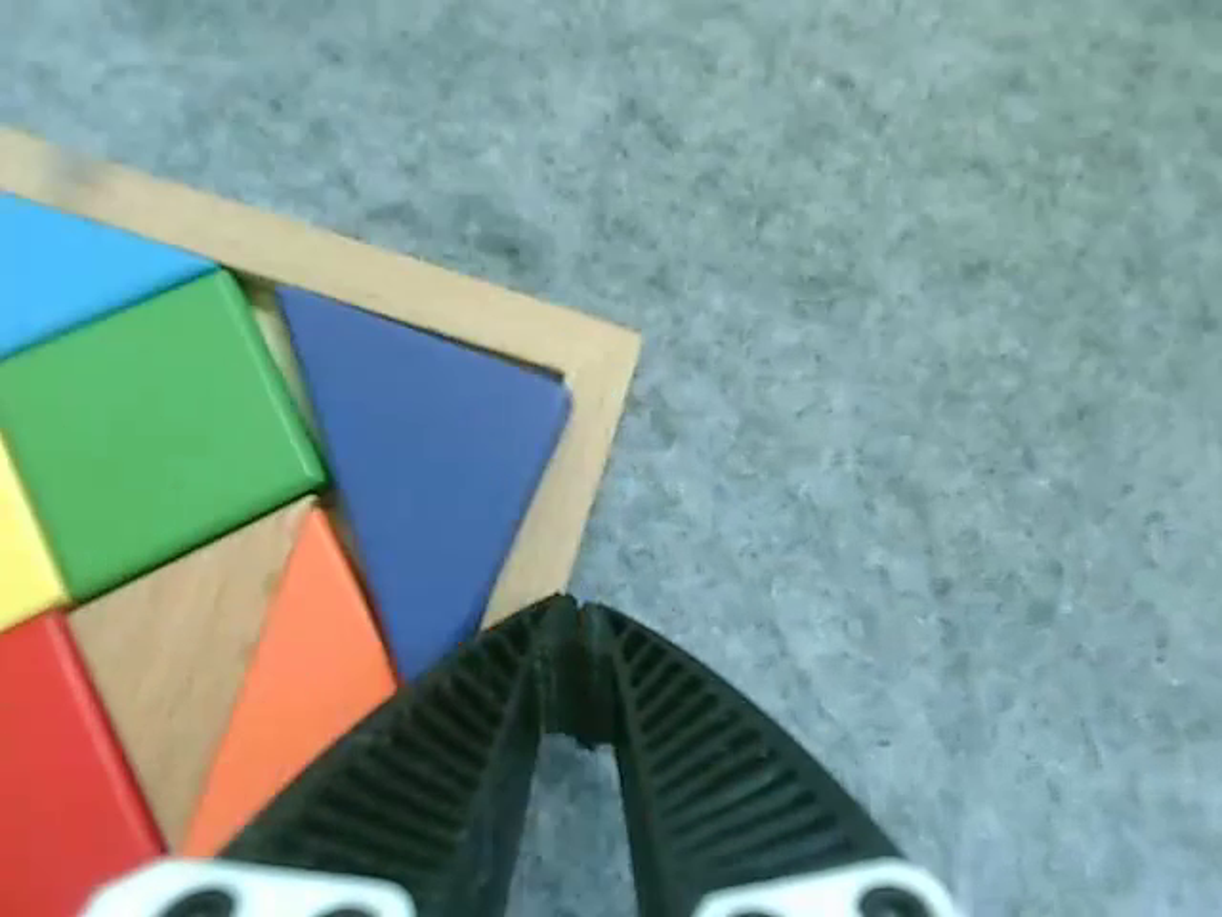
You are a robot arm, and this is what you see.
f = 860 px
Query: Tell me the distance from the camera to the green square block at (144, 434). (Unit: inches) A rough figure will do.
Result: It's about 5 inches away.
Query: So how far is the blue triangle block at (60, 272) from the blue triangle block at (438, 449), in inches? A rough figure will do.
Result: ~2 inches
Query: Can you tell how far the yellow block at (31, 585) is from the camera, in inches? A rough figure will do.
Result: About 4 inches from the camera.
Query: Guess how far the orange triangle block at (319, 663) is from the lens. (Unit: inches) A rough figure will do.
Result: It's about 5 inches away.
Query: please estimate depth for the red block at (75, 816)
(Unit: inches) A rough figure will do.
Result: Its depth is about 4 inches.
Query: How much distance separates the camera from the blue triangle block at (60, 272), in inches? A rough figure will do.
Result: Looks like 5 inches.
